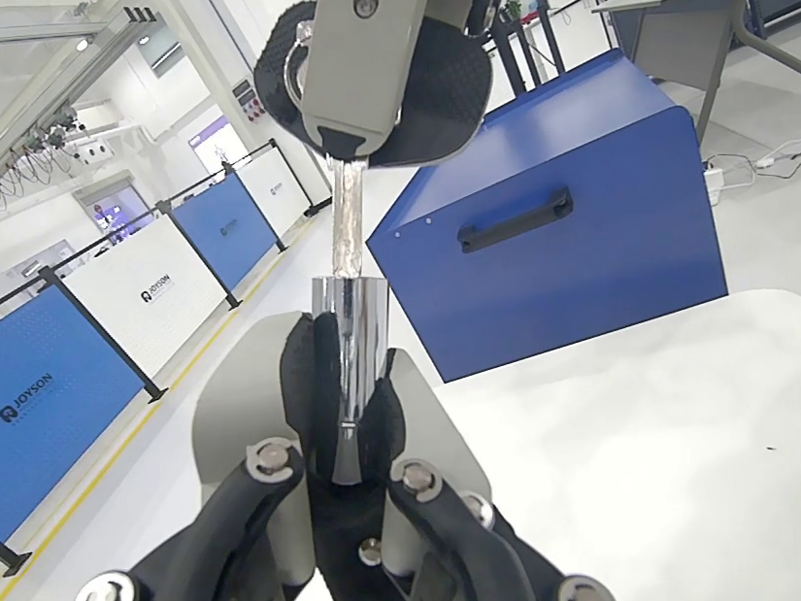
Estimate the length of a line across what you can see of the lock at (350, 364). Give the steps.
True span ~ 7.7 cm
Edges: (350, 163), (350, 484)
Apparent span = 484 - 163 = 321 px
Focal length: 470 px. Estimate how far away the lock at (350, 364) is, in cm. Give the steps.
Depth = focal length * true span / apparent span = 470 * 7.7 / 321 = 11.3 cm
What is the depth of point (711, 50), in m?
1.805
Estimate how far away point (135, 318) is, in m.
3.789
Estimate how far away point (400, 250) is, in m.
0.673
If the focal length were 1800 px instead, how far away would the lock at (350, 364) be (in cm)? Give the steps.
Depth = focal length * true span / apparent span = 1800 * 7.7 / 321 = 43.2 cm
